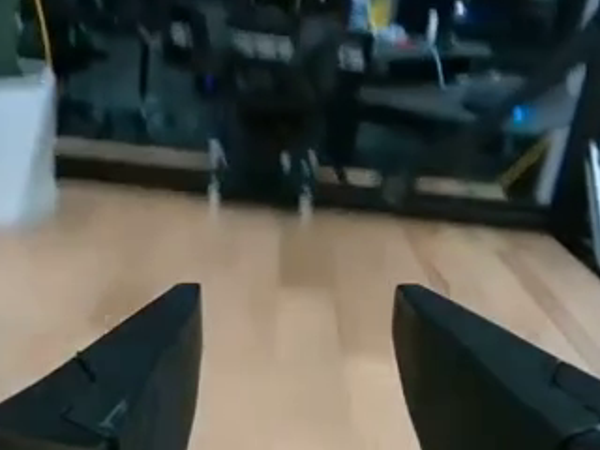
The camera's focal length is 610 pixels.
- Quick one: depth of the spot at pixel [437, 248]? Use a full sentence.
- From the look of it, the spot at pixel [437, 248] is 69.3cm from the camera.
- Quick one: depth of the spot at pixel [278, 419]? Use a full sentence.
- From the look of it, the spot at pixel [278, 419] is 38.3cm from the camera.
- Quick one: depth of the spot at pixel [214, 317]? Use a full sentence.
- From the look of it, the spot at pixel [214, 317] is 48.5cm from the camera.
- Quick one: depth of the spot at pixel [597, 90]? Use a full sentence.
- From the look of it, the spot at pixel [597, 90] is 71.2cm from the camera.
- Quick one: depth of the spot at pixel [379, 220]? Use a full sentence.
- From the look of it, the spot at pixel [379, 220] is 75.6cm from the camera.
- Quick one: depth of the spot at pixel [488, 447]? Use a full sentence.
- From the look of it, the spot at pixel [488, 447] is 7.5cm from the camera.
- distance camera the spot at pixel [535, 336]
Use a full sentence.
- The range from the camera to the spot at pixel [535, 336] is 52.8cm.
- From the spot at pixel [488, 447], how far is the spot at pixel [437, 248]? Use a full sentence.
- The estimated distance from the spot at pixel [437, 248] to the spot at pixel [488, 447] is 63.1cm.
